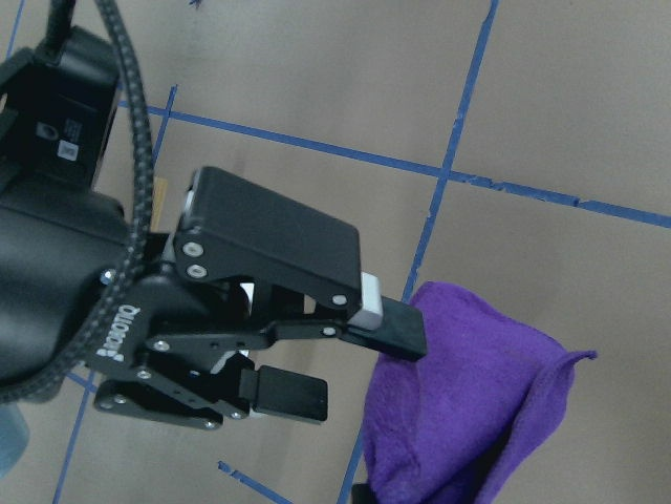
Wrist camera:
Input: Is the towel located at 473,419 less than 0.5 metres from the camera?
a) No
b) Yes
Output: b) Yes
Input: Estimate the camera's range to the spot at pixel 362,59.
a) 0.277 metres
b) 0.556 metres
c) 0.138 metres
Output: b) 0.556 metres
